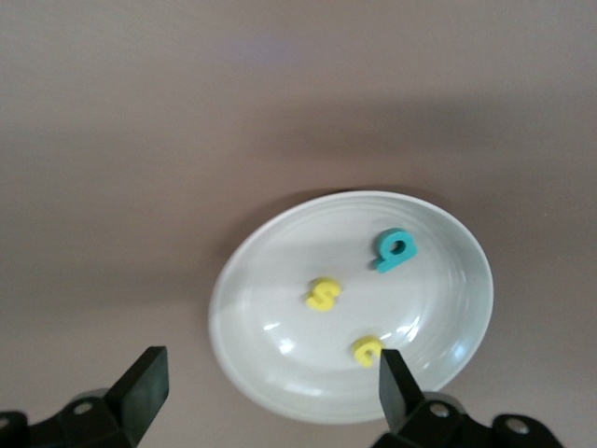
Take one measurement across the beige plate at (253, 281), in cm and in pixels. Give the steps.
Actual size ≈ 19.9 cm
Opposite edges: (223, 369), (478, 243)
Apparent size = √((478 − 223)² + (369 − 243)²) = 284 px
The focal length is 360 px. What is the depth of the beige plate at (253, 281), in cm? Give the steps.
Distance = focal length × actual size / apparent size = 360 × 19.9 / 284 = 25.2 cm
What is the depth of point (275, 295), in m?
0.263
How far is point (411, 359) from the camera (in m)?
0.290
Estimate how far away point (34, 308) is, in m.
0.266
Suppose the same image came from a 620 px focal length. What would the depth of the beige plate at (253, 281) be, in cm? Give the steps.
Distance = focal length × actual size / apparent size = 620 × 19.9 / 284 = 43.4 cm
